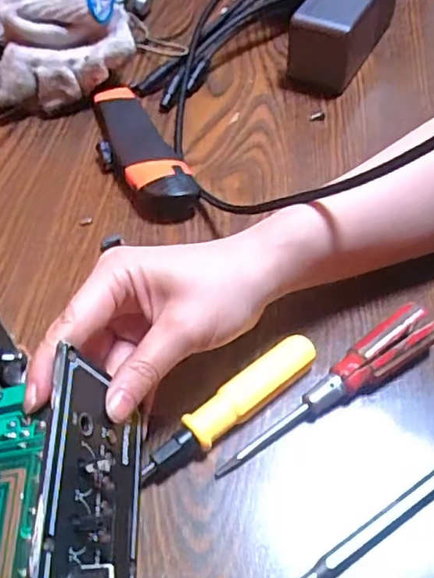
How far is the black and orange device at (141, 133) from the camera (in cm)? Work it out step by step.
Edges: (94, 96), (191, 182)
Real size ≈ 9.5 cm
Size in the image = √((191 − 94)² + (182 − 96)²) = 130 px
Focal length ≈ 570 px
Depth = focal length × real size ÷ size in the image = 570 × 9.5 ÷ 130 = 41.7 cm
